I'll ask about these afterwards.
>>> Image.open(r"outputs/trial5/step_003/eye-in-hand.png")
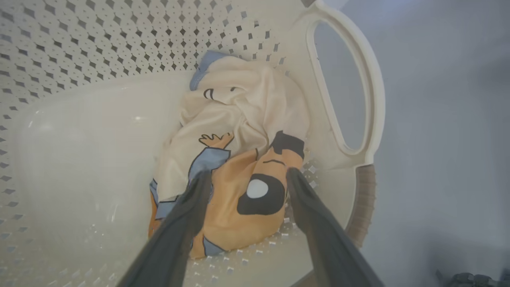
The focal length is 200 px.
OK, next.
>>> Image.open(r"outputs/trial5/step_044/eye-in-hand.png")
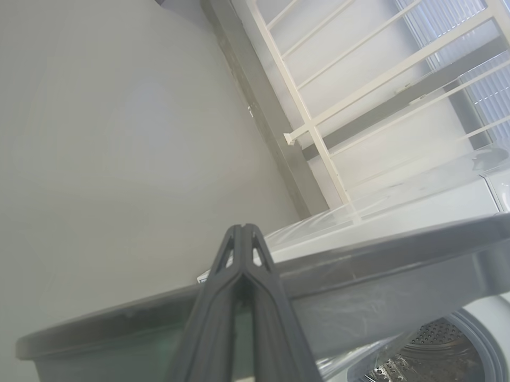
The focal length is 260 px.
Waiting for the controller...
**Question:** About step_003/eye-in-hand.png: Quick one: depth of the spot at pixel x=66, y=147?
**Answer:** 18.7cm.

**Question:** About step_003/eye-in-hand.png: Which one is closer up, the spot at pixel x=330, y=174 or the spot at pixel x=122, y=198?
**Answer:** The spot at pixel x=330, y=174.

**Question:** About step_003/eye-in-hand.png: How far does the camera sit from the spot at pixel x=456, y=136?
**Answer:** 37.9cm.

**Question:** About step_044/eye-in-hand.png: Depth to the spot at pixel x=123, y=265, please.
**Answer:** 57.5cm.

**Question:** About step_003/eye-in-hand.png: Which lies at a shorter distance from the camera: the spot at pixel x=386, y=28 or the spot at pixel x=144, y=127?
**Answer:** The spot at pixel x=144, y=127.

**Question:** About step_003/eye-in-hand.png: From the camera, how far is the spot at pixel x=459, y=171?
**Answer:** 36.2cm.

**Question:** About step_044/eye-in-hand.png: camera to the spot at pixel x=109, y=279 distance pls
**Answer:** 54.3cm.

